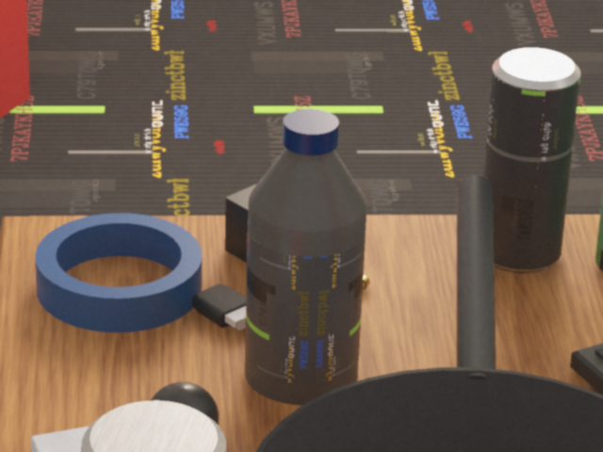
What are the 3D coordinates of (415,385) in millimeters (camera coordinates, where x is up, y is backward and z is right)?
(-87, -1187, 62)

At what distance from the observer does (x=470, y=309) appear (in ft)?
4.035

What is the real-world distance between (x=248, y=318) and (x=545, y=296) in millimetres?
212

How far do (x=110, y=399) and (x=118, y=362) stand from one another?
0.038 meters

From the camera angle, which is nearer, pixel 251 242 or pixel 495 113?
pixel 251 242

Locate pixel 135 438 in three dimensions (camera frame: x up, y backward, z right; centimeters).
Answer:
(-9.7, -99.5, -7.6)

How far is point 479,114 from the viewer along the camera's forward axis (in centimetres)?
300.0

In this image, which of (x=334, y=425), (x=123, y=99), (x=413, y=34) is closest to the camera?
(x=334, y=425)

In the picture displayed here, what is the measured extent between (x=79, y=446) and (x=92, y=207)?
1.638m

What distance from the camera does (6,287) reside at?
1334 mm

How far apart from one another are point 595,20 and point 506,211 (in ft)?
6.513

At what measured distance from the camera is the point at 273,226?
3.884 ft

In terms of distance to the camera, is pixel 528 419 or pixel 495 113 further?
pixel 495 113

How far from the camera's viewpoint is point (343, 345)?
48.25 inches

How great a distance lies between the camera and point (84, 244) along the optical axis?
4.450 ft

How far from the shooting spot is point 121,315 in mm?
1289

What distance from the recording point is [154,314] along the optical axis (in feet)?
4.248

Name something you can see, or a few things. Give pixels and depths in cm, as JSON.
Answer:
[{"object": "bottle", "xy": [304, 266], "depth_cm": 119.0}]
